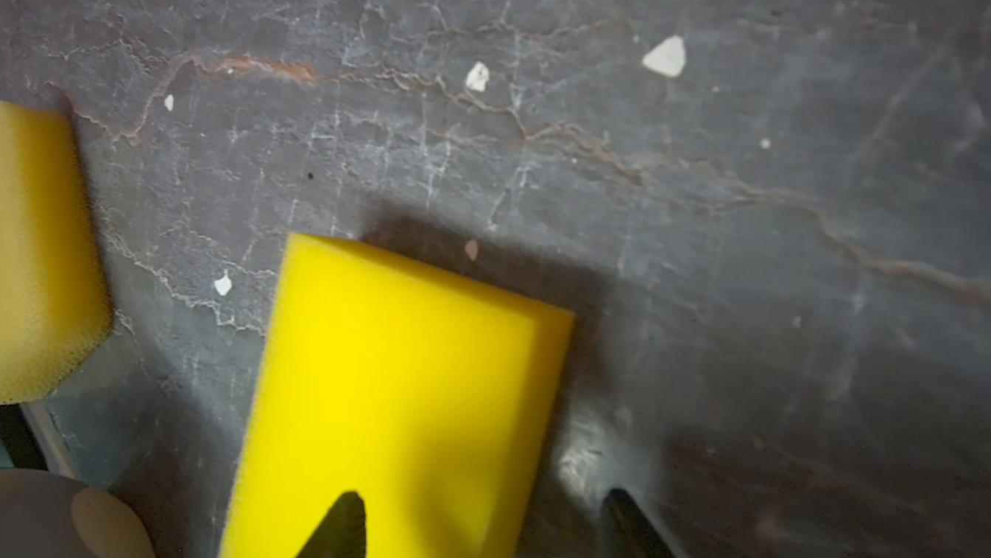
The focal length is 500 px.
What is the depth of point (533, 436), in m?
0.107
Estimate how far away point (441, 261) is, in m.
0.137
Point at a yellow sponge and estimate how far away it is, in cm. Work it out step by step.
Position in the image: (20, 246)
Edge pixels: (6, 102), (42, 397)
Size in pixels = √((42 − 6)² + (397 − 102)²) = 297 px
Actual size ≈ 12.5 cm
Depth = focal length × actual size ÷ size in pixels = 500 × 12.5 ÷ 297 = 21.0 cm
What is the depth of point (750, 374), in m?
0.100
